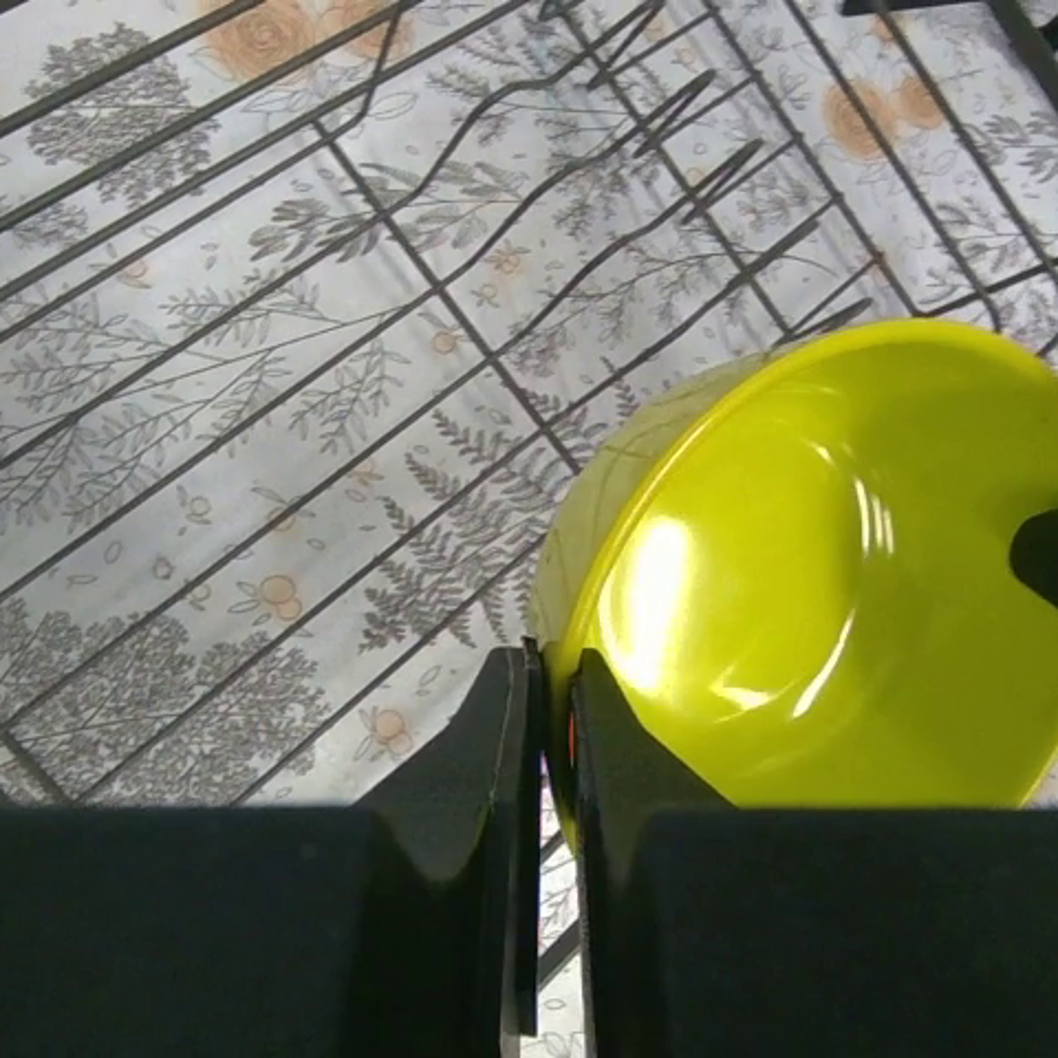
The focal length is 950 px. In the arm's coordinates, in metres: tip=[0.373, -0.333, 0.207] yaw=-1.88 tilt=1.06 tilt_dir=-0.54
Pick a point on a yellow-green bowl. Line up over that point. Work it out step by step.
Yellow-green bowl: pixel (847, 666)
Where the gripper would land: (351, 665)
Error right in the picture ≈ 0.075 m
Error up in the picture ≈ 0.000 m
Picture right, in the arm's axes = (cos(yaw), sin(yaw)) = (cos(-1.88), sin(-1.88)) = (-0.304, -0.953)
Picture up, in the arm's axes = (-sin(yaw), cos(yaw)) = (0.953, -0.304)
Move = error right · picture right + error up · picture up = 0.075 · (-0.304, -0.953) + 0.000 · (0.953, -0.304) = (-0.023, -0.071) m
New position = tip + move = (0.373, -0.333) + (-0.023, -0.071) = (0.350, -0.404) m
Length of the move = √((-0.023)² + (-0.071)²) = 0.075 m
Lined up already (within 0.02 m)? 0.075 ≥ 0.02, so no
